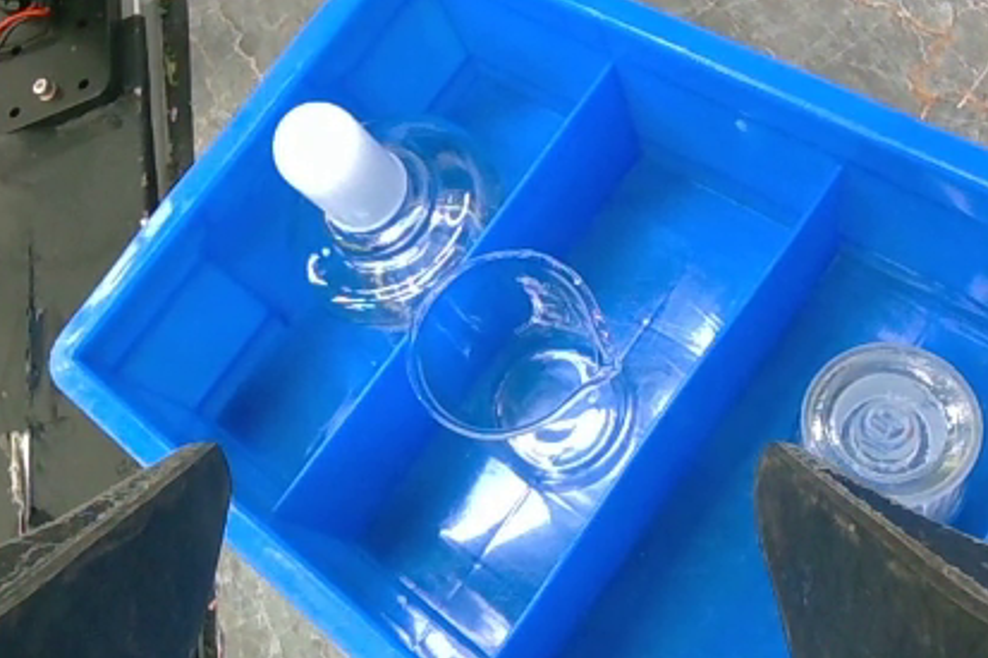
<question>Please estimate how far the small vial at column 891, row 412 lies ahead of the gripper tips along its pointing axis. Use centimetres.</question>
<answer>Approx. 4.3 centimetres</answer>
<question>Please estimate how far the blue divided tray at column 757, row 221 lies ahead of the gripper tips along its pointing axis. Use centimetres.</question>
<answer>Approx. 16.3 centimetres</answer>
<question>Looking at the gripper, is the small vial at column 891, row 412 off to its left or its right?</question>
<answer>Right</answer>
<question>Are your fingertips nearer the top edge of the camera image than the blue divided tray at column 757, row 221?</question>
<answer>No</answer>
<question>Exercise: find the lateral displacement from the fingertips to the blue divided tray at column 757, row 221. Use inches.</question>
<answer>Right: 3.6 inches</answer>
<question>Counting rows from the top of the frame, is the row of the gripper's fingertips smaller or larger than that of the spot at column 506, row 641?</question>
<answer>Smaller</answer>
